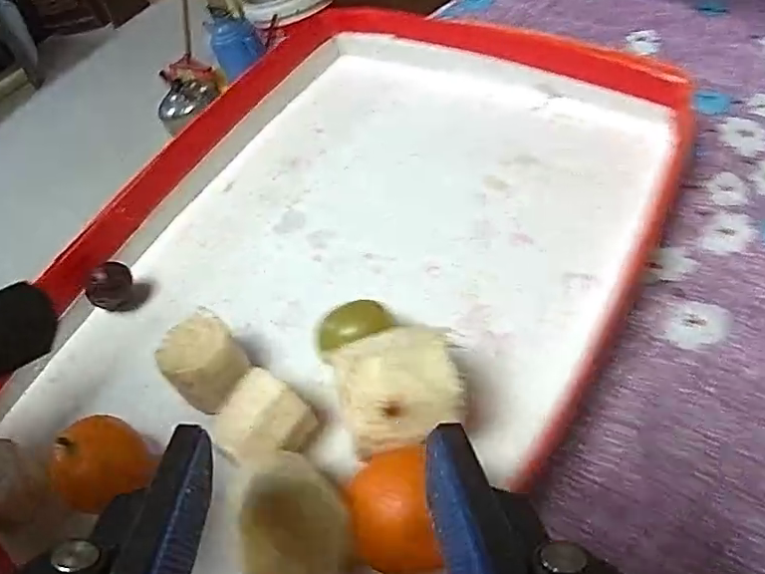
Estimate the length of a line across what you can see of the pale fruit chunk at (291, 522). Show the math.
Actual size ~ 2.7 cm
Endpoints: (237, 535), (347, 510)
Apparent size = sqrt((347 - 237)**2 + (535 - 510)**2) = 113 px
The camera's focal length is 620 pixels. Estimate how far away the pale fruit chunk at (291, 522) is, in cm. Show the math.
Depth = focal length * actual size / apparent size = 620 * 2.7 / 113 = 14.8 cm
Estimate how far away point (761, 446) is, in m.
0.137
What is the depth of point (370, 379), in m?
0.157
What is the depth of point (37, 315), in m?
0.135
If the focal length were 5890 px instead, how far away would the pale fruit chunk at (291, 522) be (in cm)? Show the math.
Depth = focal length * actual size / apparent size = 5890 * 2.7 / 113 = 140.7 cm
